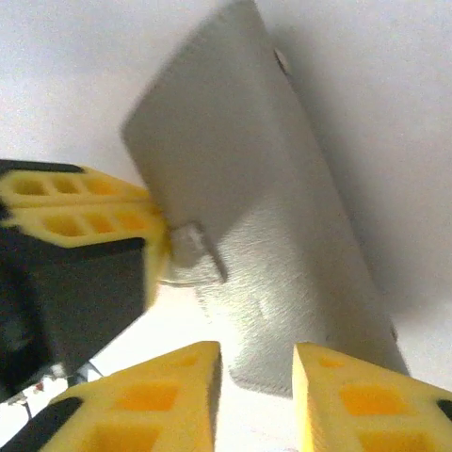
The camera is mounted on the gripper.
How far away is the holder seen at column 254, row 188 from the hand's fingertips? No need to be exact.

4 cm

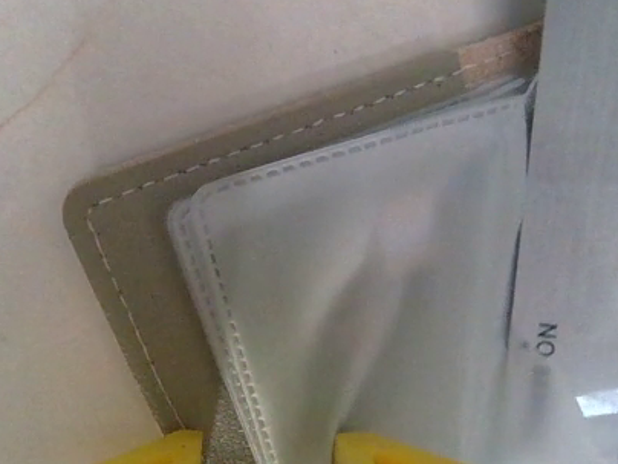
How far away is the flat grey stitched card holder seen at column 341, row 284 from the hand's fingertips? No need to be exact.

3 cm

